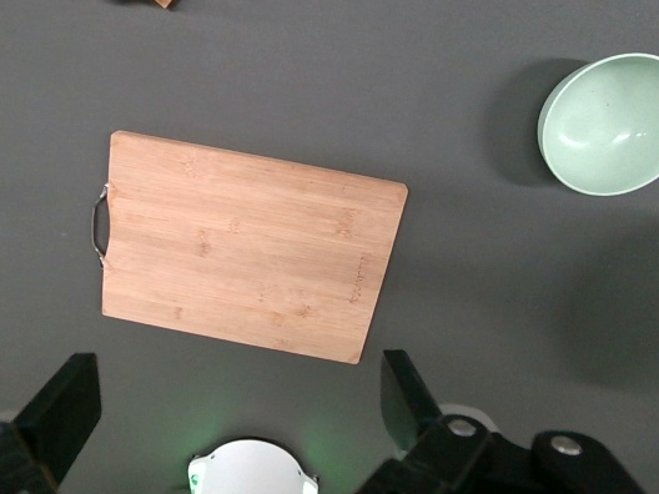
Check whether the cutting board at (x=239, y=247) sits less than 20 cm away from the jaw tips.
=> no
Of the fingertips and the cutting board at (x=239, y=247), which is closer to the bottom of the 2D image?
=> the fingertips
